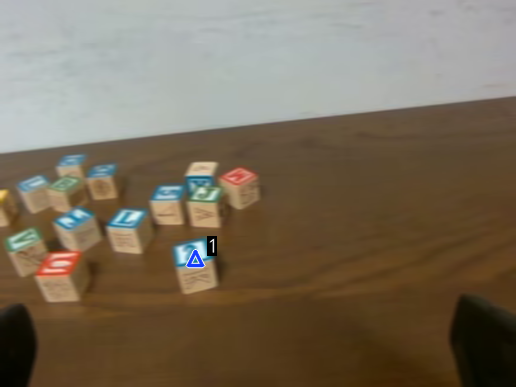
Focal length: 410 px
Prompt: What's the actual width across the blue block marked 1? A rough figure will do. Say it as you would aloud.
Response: three centimetres

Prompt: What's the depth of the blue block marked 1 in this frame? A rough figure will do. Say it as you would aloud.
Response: thirty-three centimetres

